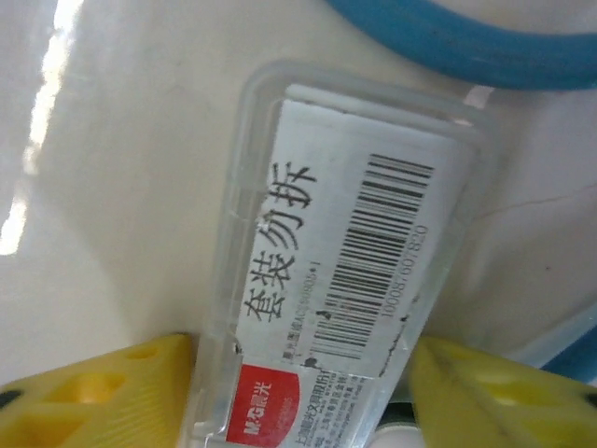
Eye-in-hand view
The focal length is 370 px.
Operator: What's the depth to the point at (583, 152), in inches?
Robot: 2.7 inches
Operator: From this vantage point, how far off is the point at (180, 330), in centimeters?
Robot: 8.8 centimeters
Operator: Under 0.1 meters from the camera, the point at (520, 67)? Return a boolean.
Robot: true
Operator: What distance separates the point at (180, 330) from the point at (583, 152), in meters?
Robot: 0.094 meters
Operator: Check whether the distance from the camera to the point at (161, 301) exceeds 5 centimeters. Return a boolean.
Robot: true
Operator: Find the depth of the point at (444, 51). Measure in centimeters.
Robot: 6.2 centimeters
